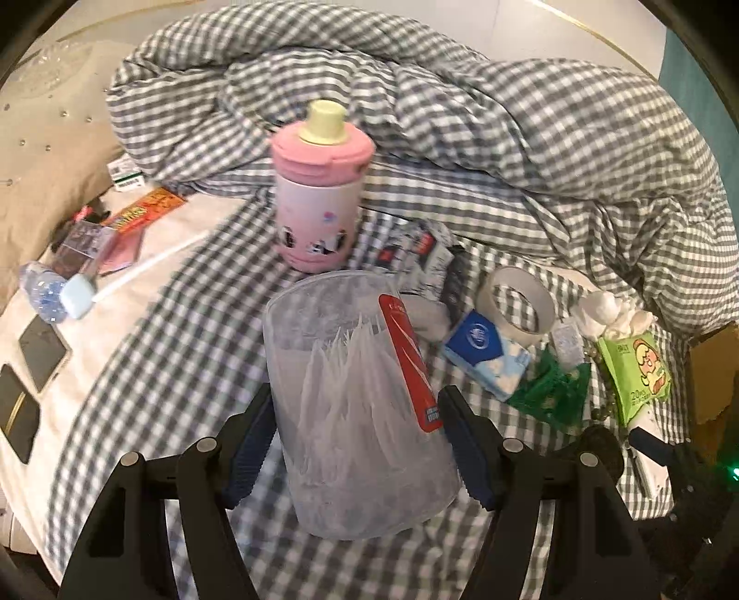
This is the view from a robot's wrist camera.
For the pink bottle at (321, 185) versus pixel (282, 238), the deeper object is pixel (282, 238).
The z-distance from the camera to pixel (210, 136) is 28.4cm.
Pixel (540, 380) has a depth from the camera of 20.4cm.
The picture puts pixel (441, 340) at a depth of 23.0cm.
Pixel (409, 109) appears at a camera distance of 23.1cm.
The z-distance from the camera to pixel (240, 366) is 20.9cm.
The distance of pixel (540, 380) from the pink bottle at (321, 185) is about 24.0cm.
